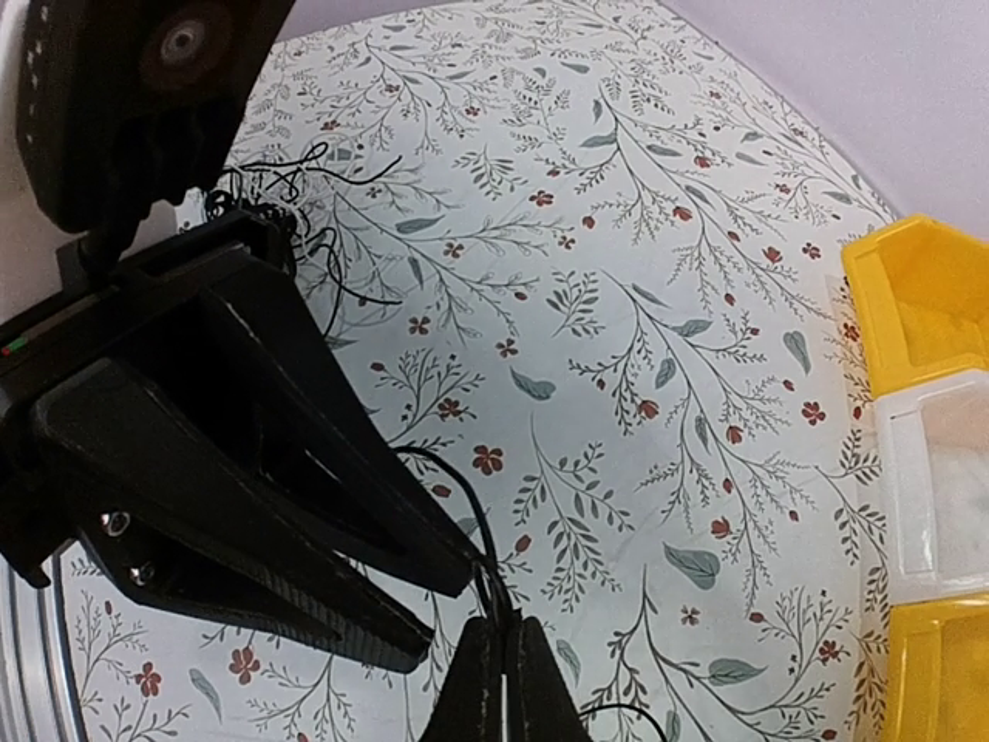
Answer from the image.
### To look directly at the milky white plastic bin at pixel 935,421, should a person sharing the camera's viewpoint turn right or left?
right

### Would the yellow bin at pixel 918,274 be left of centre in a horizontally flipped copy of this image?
yes

